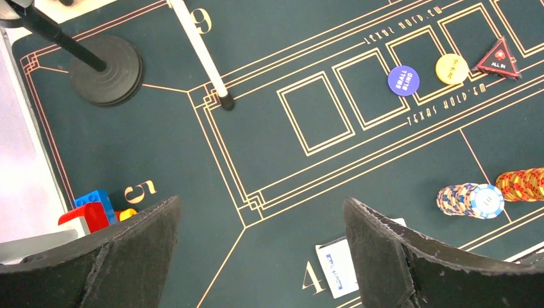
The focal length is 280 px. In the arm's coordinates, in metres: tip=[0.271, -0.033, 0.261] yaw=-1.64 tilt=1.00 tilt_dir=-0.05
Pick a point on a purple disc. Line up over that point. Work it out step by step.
Purple disc: at (403, 79)
Spot straight below the gripper: (274, 201)
Error right in the picture ~ 0.192 m
Error up in the picture ~ 0.180 m
Picture right, in the arm's axes = (cos(yaw), sin(yaw)) = (cos(-1.64), sin(-1.64)) = (-0.069, -0.998)
Picture up, in the arm's axes = (-sin(yaw), cos(yaw)) = (0.998, -0.069)
Move = error right * picture right + error up * picture up = 0.192 * (-0.069, -0.998) + 0.180 * (0.998, -0.069) = (0.166, -0.204) m
Goal = tip + move = (0.271, -0.033) + (0.166, -0.204) = (0.437, -0.237) m
Distance to move = sqrt(0.166**2 + (-0.204)**2) = 0.263 m
Already lined up (within 0.02 m)? 0.263 >= 0.02, so no
